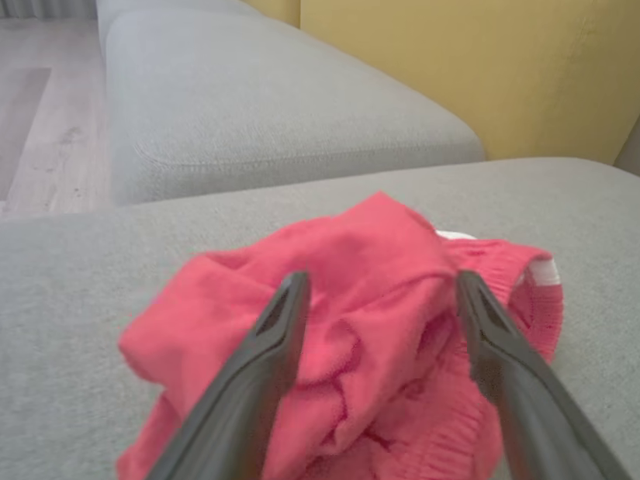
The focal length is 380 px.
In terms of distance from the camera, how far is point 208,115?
0.520 meters

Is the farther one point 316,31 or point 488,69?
point 316,31

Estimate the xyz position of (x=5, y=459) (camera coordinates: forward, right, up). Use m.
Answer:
(0.145, -0.112, -0.079)

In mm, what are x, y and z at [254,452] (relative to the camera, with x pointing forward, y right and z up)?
(68, -11, -38)

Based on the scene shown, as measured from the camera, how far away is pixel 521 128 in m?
0.615

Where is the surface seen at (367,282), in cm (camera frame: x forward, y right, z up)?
(11.3, 1.4, -1.3)

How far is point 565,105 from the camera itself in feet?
1.857

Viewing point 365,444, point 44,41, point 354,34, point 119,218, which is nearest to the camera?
point 365,444

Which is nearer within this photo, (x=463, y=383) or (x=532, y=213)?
(x=463, y=383)

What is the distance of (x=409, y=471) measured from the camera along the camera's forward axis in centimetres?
9.5

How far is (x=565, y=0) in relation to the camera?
0.514 meters

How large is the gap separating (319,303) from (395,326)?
3.1 cm

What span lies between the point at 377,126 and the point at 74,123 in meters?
1.205

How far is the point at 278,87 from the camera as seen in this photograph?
0.615 metres

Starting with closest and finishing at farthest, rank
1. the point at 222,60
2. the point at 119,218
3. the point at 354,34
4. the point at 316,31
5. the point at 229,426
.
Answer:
the point at 229,426 → the point at 119,218 → the point at 222,60 → the point at 354,34 → the point at 316,31

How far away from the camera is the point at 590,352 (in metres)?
0.189

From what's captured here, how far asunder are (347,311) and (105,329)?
0.137 m

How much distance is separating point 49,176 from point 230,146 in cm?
83.5

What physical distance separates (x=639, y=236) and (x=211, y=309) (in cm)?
37.3

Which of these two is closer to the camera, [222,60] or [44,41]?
[222,60]

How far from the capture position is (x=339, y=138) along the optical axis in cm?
52.8

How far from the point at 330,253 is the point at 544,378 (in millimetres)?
72

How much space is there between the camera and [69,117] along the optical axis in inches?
55.05
